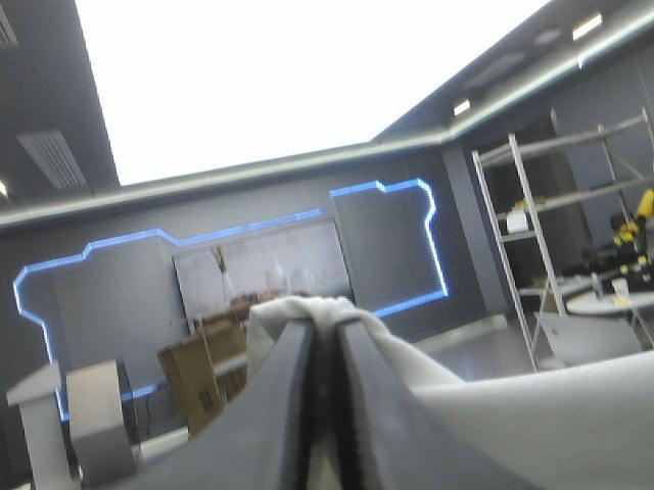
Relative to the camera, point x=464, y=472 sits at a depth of 0.06m.
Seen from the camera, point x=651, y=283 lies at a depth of 3.17m.
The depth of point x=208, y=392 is 4.29m.
